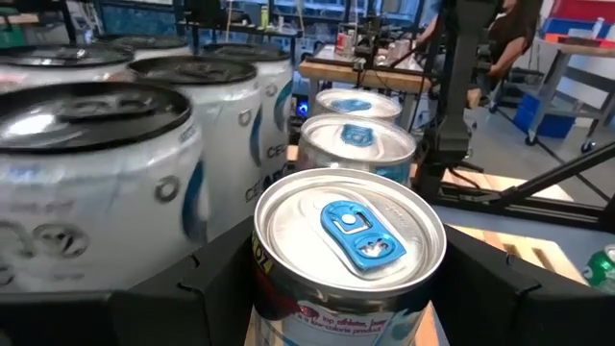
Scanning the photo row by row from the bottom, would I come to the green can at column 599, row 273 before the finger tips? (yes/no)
yes
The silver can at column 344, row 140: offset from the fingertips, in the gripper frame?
0.2in to the right; 0.9in up; 1.4in forward
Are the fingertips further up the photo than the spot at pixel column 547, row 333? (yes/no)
yes
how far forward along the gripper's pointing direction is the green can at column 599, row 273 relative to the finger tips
8.3in
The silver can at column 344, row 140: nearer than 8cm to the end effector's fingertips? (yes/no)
yes
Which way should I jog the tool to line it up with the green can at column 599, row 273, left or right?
right
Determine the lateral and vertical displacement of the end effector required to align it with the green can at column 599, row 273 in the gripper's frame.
13.1in to the right; 7.0in down
